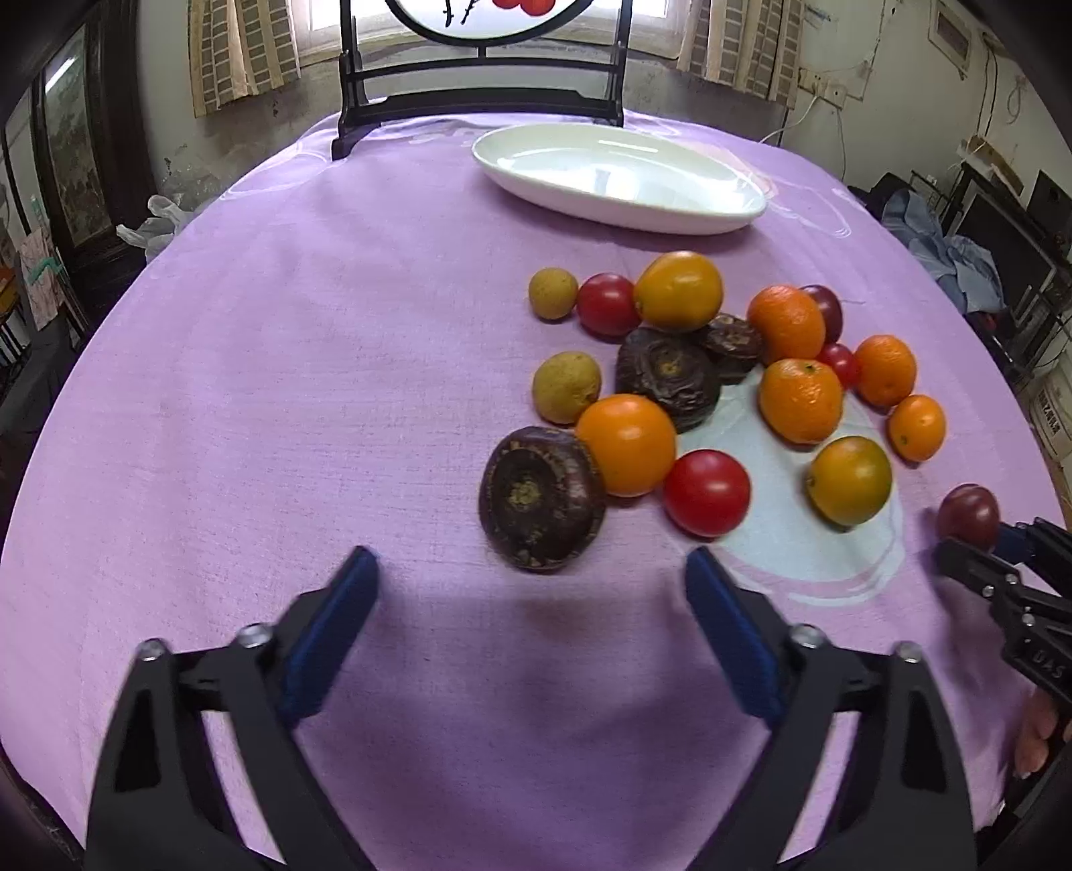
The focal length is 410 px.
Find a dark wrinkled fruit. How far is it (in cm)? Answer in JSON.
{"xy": [541, 488], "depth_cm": 11.6}
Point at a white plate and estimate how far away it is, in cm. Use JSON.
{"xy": [601, 173], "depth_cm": 32.0}
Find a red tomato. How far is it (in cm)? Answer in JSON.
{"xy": [705, 488], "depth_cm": 12.4}
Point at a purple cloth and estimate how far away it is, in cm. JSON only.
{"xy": [307, 385], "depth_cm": 16.8}
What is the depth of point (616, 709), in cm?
10.5
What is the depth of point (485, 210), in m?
0.266
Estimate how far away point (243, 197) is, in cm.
28.7
